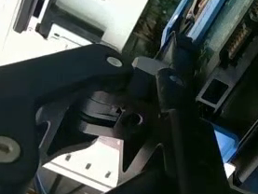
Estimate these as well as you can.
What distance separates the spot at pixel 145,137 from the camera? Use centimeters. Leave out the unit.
11.1
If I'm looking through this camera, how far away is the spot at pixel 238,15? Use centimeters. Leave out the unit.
11.6
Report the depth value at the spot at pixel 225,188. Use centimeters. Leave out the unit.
7.8
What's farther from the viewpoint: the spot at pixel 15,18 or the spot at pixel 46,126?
spot at pixel 15,18
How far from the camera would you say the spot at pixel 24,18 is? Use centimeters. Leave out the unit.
36.6
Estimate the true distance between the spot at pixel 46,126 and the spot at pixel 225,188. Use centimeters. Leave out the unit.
4.7
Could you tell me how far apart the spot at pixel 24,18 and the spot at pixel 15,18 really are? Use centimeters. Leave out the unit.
0.9
